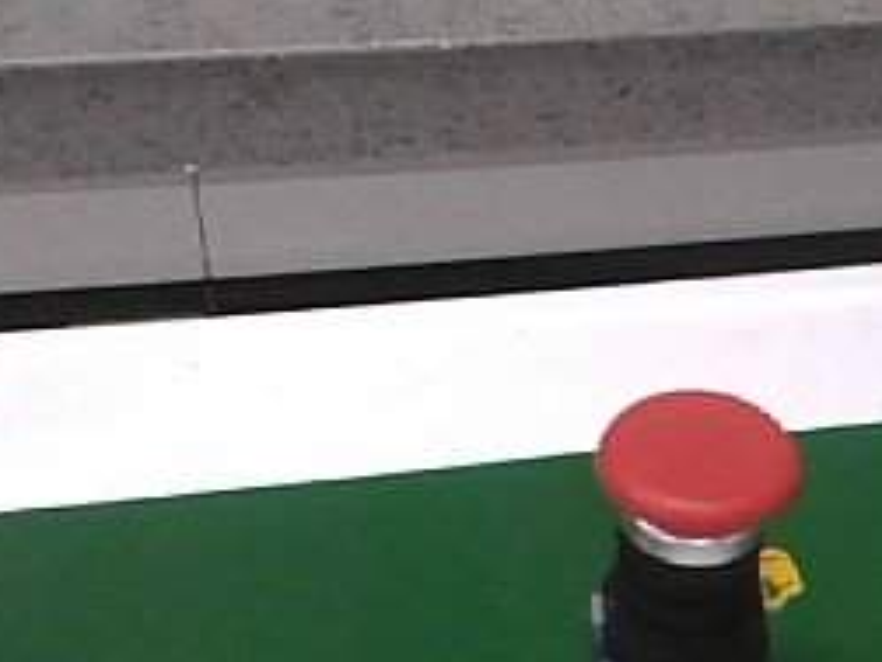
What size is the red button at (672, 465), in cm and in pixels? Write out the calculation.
Actual span ≈ 3.7 cm
Edge pixels: (596, 465), (799, 465)
Apparent span = 799 - 596 = 203 px
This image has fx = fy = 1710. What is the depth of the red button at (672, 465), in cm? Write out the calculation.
Depth = focal length · actual span / apparent span = 1710 · 3.7 / 203 = 31.2 cm
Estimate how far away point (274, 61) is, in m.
0.514
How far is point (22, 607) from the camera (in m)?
0.384
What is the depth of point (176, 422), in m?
0.535
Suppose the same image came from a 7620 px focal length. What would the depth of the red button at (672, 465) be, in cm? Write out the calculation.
Depth = focal length · actual span / apparent span = 7620 · 3.7 / 203 = 138.9 cm
